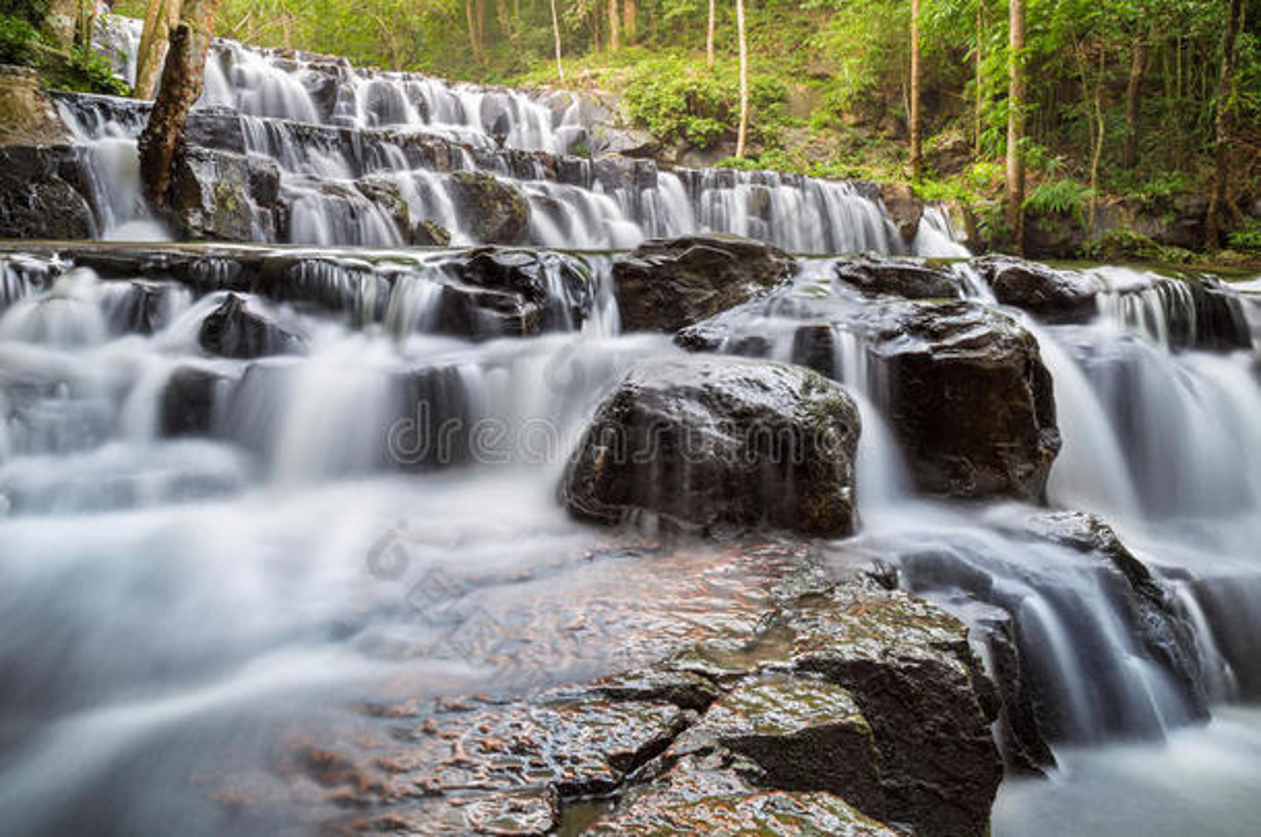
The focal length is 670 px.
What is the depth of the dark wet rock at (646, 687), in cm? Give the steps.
Edges: (596, 681), (718, 697)
Physical span ≈ 34.7 cm
Span in the image = √((718 − 596)² + (697 − 681)²) = 123 px
Distance = focal length × physical span ÷ span in the image = 670 × 34.7 ÷ 123 = 189.0 cm
